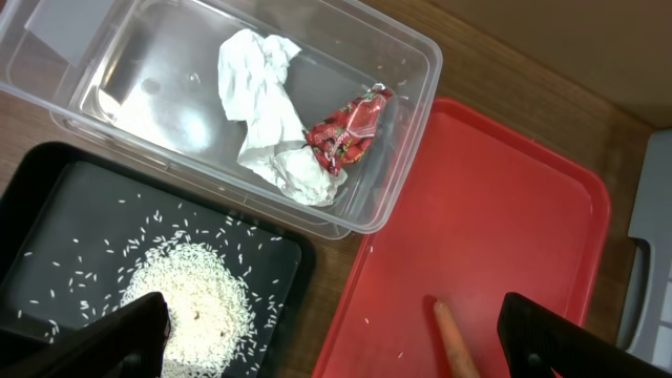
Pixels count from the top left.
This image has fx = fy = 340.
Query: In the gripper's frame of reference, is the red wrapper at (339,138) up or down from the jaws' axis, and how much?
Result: You'd move 3.5 cm down.
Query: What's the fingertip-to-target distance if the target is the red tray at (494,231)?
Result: 37.4 cm, roughly.
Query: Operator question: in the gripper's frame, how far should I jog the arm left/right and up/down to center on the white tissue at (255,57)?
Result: It's 8.0 cm left and 4.2 cm up.
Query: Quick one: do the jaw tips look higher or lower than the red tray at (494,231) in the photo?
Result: The jaw tips are lower in the photo.
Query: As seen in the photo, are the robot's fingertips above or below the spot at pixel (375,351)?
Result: The robot's fingertips appear above the spot at pixel (375,351) in the photo.
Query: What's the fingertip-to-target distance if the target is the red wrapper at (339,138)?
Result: 27.3 cm, roughly.
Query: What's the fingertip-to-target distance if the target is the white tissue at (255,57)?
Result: 30.1 cm, roughly.
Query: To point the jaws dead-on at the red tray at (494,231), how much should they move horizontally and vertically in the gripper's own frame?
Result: It's 19.2 cm right and 15.6 cm down in the gripper's frame.
